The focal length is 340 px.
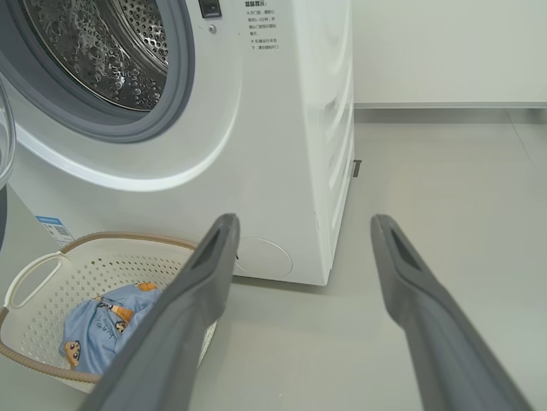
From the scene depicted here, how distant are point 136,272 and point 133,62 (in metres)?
0.41

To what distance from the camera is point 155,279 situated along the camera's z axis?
0.63 m

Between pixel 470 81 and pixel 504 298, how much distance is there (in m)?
0.66

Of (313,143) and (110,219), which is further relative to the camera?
(110,219)

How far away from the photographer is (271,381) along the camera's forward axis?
0.50 m

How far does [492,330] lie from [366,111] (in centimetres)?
86.6

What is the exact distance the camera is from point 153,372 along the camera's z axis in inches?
2.47

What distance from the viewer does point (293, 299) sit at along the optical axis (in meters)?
0.62

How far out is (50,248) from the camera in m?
0.85

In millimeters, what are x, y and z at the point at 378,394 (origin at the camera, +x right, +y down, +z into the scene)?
(149, 270, 462)

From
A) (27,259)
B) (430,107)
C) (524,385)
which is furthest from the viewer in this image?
(430,107)

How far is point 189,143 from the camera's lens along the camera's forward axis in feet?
1.59

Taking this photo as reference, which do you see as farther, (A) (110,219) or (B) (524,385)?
(A) (110,219)

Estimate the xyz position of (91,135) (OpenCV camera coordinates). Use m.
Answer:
(-0.279, -0.108, 0.532)

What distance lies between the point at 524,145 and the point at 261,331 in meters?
0.87

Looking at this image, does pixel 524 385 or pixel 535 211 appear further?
pixel 535 211

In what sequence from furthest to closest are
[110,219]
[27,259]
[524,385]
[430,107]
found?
1. [430,107]
2. [27,259]
3. [110,219]
4. [524,385]

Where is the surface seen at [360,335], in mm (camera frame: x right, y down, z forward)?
(142, 212, 537)

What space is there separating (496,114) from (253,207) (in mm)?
969

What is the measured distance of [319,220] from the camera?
1.649 feet

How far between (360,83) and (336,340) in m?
0.77

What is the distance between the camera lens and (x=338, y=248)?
69.9cm

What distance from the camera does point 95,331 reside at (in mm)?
515
